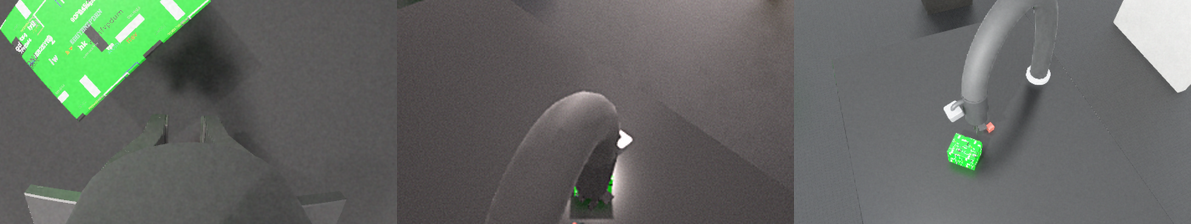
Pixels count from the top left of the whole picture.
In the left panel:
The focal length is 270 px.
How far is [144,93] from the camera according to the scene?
0.637ft

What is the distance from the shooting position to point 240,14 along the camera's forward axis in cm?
17.3

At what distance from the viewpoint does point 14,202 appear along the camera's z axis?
24.3 centimetres

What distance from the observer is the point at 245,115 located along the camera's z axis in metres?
0.200

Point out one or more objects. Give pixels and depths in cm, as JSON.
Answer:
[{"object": "box", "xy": [100, 9], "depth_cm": 10.7}]

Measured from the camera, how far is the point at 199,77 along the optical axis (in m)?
0.190

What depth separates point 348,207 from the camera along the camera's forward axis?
0.783 feet

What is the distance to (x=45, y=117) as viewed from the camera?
0.666ft
